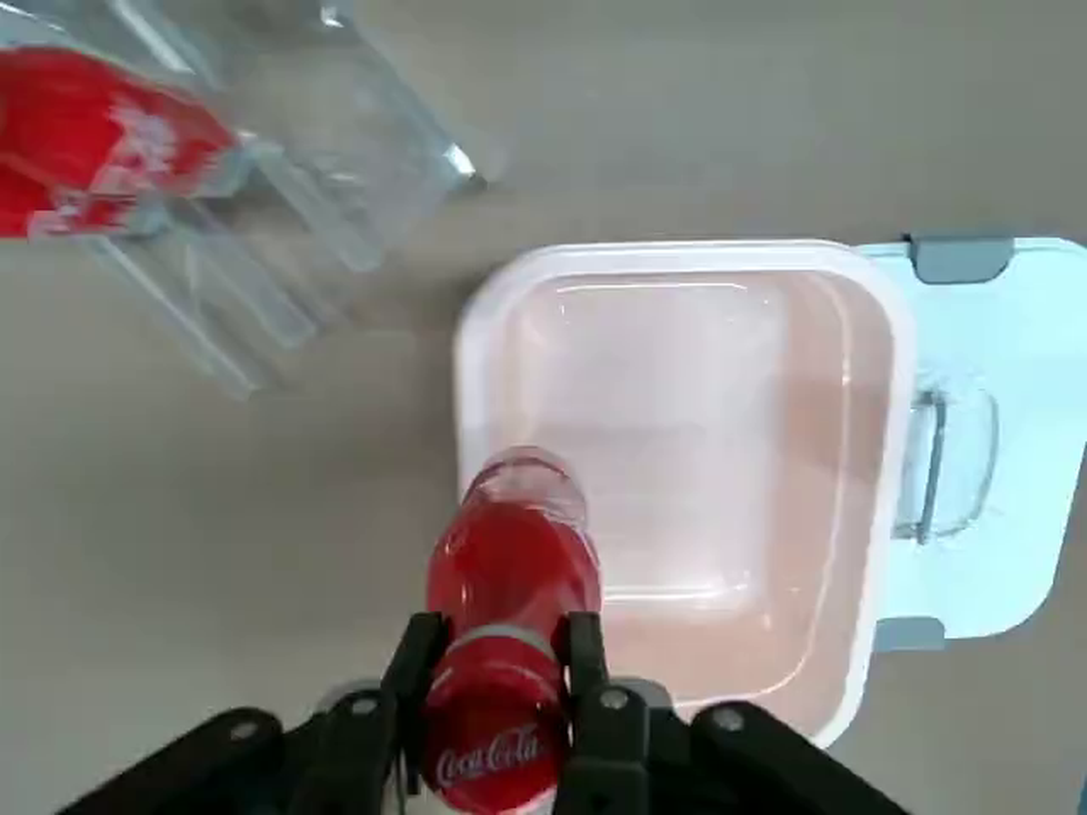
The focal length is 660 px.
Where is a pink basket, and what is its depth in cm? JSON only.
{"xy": [671, 265], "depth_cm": 32.5}
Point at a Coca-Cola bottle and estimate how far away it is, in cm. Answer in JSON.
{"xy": [506, 637], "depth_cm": 12.6}
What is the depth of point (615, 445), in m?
0.501
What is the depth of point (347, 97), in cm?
42.9
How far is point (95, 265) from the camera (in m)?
0.462
